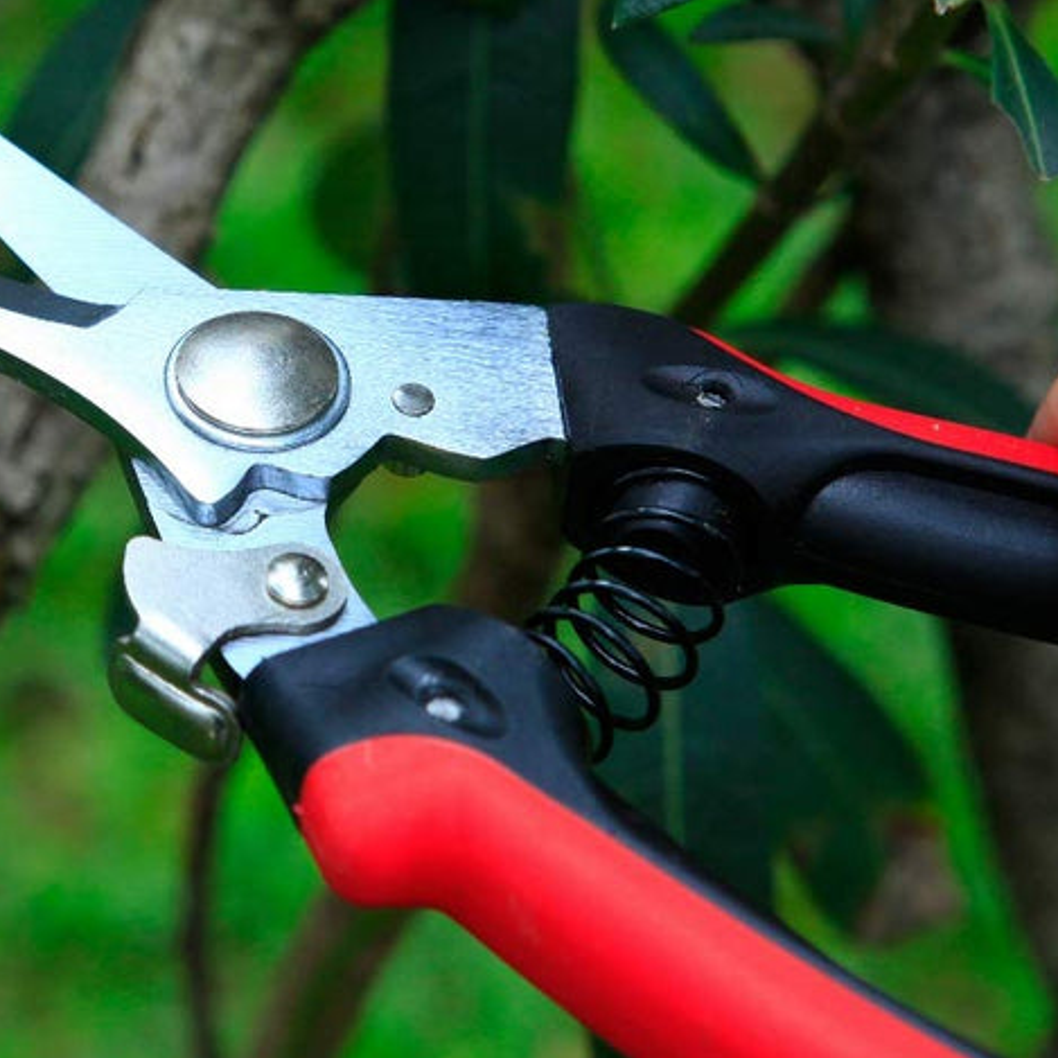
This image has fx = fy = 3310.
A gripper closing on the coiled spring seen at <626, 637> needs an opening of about 1.5 centimetres.
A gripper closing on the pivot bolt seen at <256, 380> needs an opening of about 1.7 centimetres.
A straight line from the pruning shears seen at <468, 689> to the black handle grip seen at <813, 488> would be 4.0 centimetres long.
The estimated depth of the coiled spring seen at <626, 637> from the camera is 31.2 centimetres.
